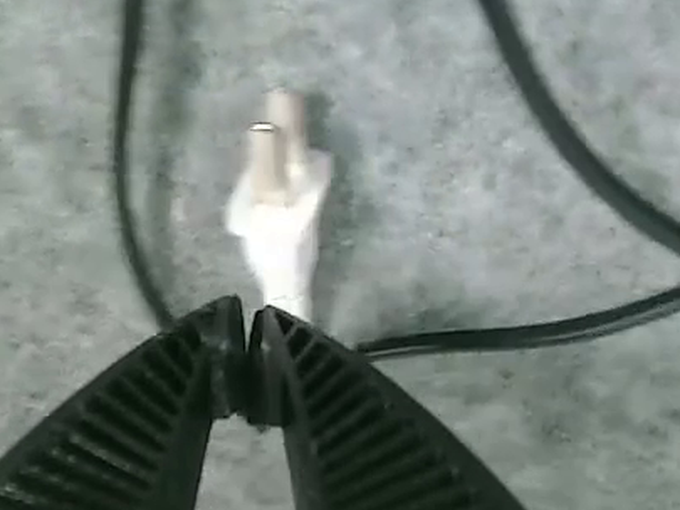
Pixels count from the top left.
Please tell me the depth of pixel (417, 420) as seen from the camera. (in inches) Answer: 3.9 in
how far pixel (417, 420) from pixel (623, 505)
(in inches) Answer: 3.6 in
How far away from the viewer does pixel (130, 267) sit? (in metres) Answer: 0.163 m
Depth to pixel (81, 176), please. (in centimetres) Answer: 15.4 cm
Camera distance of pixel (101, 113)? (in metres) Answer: 0.146 m
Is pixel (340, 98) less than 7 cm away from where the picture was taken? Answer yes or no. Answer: no
